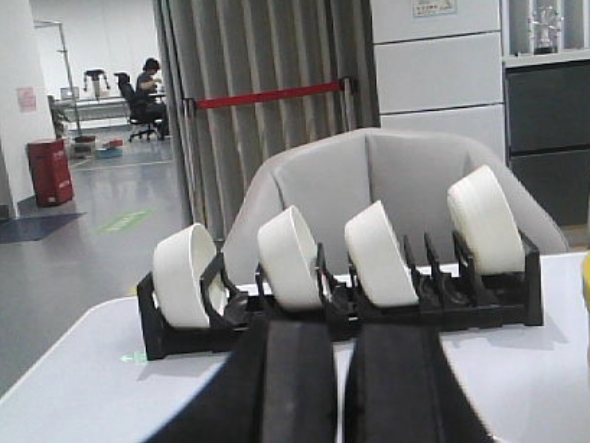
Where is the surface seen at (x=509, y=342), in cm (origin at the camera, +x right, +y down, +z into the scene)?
(20.4, 11.5, 66.2)

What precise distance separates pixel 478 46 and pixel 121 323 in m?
2.846

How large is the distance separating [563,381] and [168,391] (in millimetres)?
348

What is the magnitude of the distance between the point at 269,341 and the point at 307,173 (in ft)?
3.189

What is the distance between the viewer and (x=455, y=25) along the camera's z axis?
3.302 m

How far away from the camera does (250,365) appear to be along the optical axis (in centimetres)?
9.9

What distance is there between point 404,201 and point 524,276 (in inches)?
15.39

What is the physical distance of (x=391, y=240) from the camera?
2.245ft

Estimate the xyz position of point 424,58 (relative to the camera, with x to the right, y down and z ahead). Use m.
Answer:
(0.626, -0.787, 3.373)

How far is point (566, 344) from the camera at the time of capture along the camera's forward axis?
0.646 metres

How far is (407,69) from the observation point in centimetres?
340.4

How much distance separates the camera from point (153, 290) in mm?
732

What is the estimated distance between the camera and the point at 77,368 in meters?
0.738

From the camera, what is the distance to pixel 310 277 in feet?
2.327

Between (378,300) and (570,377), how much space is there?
199 millimetres

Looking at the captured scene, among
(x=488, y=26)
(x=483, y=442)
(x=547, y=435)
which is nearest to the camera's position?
(x=483, y=442)

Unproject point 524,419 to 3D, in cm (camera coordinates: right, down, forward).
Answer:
(17.4, 15.0, 52.9)

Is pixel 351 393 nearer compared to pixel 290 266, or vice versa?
pixel 351 393

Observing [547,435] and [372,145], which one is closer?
[547,435]

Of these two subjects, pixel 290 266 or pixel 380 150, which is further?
pixel 380 150

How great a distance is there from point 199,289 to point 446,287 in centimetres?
26.5

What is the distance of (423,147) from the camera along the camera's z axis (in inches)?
42.10

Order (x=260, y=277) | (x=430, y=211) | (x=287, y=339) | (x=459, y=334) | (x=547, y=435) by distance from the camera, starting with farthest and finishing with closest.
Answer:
(x=430, y=211) → (x=260, y=277) → (x=459, y=334) → (x=547, y=435) → (x=287, y=339)
